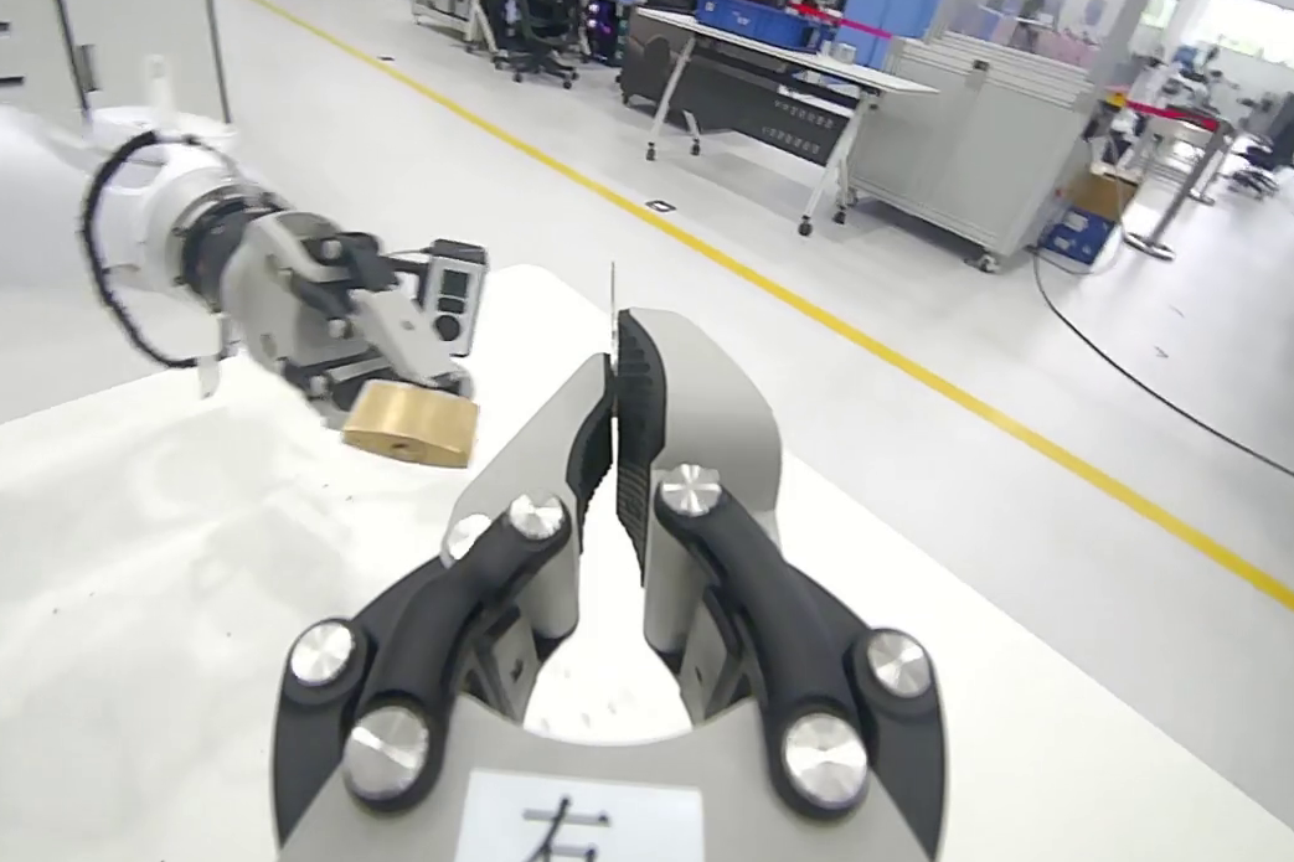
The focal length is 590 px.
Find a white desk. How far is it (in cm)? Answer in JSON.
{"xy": [1042, 785], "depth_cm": 33.9}
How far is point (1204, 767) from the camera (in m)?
0.350
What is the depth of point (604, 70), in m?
4.989
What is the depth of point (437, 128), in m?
3.348
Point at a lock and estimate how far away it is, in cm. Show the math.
Position in the image: (410, 428)
Edges: (352, 409), (474, 438)
Span in pixels = sqrt((474 - 352)**2 + (438 - 409)**2) = 125 px
Physical span ~ 4.5 cm
Depth = focal length * physical span / span in pixels = 590 * 4.5 / 125 = 21.2 cm
